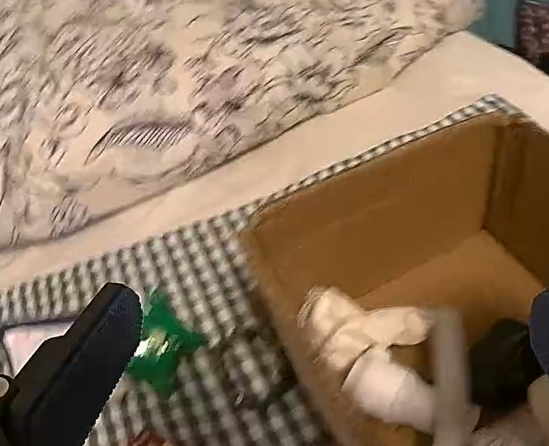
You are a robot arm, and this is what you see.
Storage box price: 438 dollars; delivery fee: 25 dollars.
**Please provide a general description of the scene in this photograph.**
An open cardboard box containing pale and dark items rests on a checked cloth. A shiny green object and other items lie on the cloth beside the box, and a patterned fabric is visible behind them. Parts of what appears to be a gripper are visible at the edges of the view.

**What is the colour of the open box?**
Brown

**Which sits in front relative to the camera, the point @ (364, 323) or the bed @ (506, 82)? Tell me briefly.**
I'd say the point @ (364, 323).

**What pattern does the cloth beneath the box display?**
A dark and white checked pattern

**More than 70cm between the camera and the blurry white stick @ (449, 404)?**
No

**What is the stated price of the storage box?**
The stated price of the storage box is 438 dollars.

